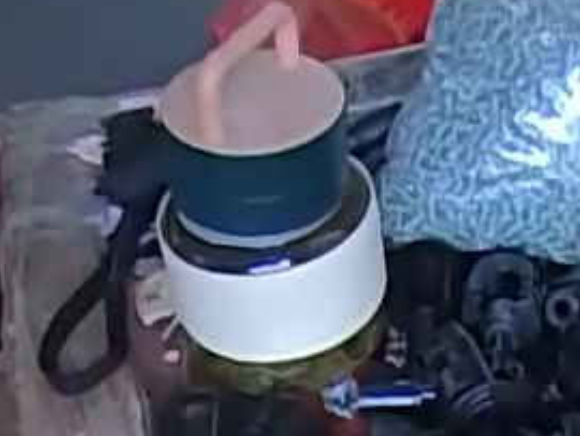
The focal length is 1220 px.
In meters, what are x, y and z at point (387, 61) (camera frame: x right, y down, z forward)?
(0.045, -0.072, 0.565)

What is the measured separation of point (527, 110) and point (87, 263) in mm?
186

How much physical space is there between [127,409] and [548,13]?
213 mm

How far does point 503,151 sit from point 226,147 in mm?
122

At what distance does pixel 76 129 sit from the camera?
564 mm

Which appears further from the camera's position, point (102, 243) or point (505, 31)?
point (102, 243)

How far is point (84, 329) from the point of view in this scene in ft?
1.540

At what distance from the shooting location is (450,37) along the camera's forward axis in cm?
47.8

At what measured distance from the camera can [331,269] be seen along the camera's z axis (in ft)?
1.375

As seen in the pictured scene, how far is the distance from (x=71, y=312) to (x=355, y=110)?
0.155 metres

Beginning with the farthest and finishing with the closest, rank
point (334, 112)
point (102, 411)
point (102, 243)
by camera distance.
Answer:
point (102, 243), point (102, 411), point (334, 112)

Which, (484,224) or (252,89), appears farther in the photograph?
(484,224)

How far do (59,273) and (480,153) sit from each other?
0.574 ft

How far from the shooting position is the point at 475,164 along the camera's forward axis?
18.10 inches

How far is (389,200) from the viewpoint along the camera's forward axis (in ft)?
1.578

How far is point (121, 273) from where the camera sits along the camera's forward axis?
48.9 cm

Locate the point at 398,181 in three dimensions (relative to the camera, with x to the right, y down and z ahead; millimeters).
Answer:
(43, -14, 479)

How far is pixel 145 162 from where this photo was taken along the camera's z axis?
0.500 metres

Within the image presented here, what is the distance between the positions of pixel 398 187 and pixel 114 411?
139mm

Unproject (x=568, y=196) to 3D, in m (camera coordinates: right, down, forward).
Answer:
(0.104, -0.008, 0.454)

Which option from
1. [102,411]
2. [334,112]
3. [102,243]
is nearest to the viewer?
[334,112]

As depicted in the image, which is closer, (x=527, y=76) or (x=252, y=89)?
(x=252, y=89)

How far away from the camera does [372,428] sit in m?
0.421
